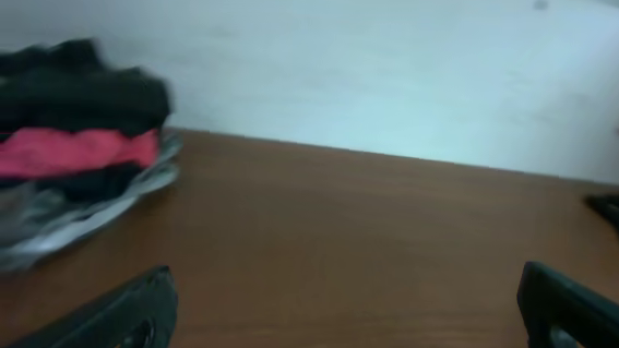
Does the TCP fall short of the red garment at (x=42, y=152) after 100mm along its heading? yes
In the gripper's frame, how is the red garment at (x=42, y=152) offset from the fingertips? left 289mm / down 69mm / forward 226mm
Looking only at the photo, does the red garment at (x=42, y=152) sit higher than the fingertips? yes
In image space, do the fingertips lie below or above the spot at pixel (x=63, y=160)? below
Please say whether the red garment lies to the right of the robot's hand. no
